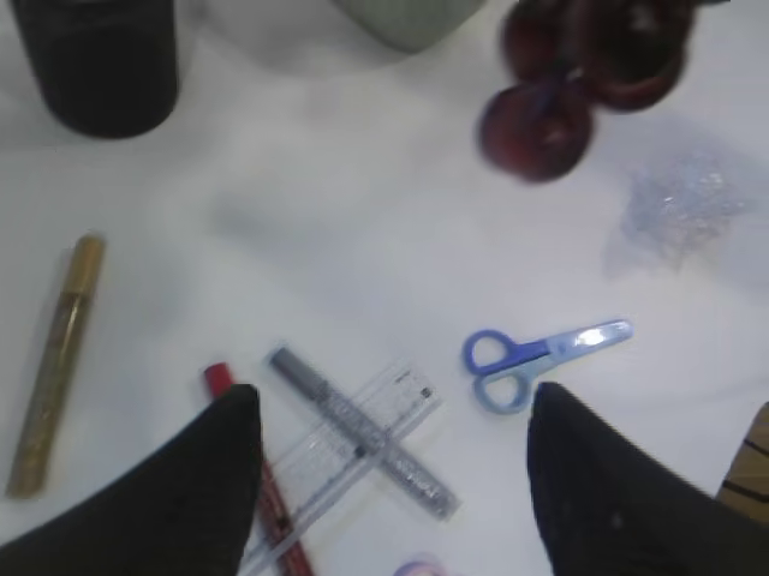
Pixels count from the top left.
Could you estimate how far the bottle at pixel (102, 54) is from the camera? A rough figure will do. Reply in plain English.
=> Depth: 30 cm.
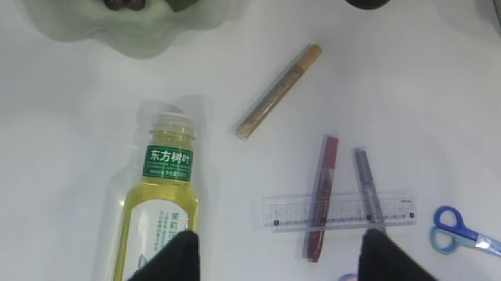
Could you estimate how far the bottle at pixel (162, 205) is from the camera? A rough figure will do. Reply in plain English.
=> Depth: 34 cm.
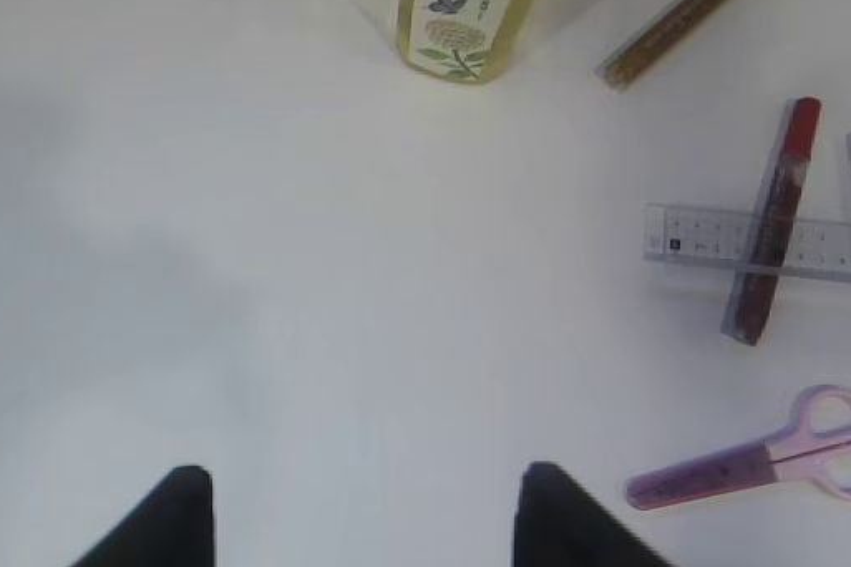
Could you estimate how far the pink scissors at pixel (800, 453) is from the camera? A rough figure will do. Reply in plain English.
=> Depth: 39 cm.
